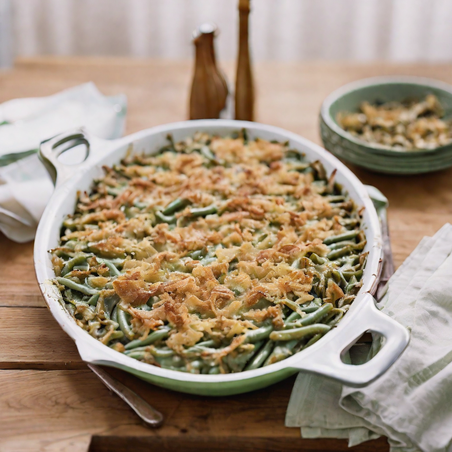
From this photo, how wide is the green bean near column 299, row 332 in mm?
Answer: 9 mm.
Identify whichever of the green bean near column 299, row 332 and the wooden pepper grinder near column 207, row 77 lies farther from the camera.
A. the wooden pepper grinder
B. the green bean
Answer: A.
